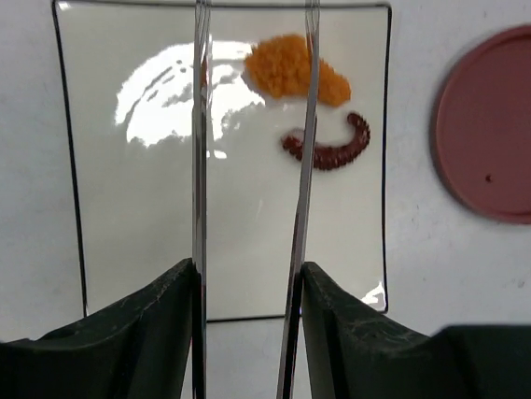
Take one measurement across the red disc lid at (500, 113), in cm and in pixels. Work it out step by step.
Actual size ≈ 13.6 cm
Edges: (500, 34), (500, 220)
Size in the image = 220 - 34 = 186 px
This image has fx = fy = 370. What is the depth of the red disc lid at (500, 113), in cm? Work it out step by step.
Distance = focal length * actual size / size in the image = 370 * 13.6 / 186 = 27.1 cm
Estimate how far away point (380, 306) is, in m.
0.289
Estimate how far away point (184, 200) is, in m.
0.259
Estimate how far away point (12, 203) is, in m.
0.255
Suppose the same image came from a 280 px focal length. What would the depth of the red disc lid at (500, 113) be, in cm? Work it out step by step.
Distance = focal length * actual size / size in the image = 280 * 13.6 / 186 = 20.5 cm
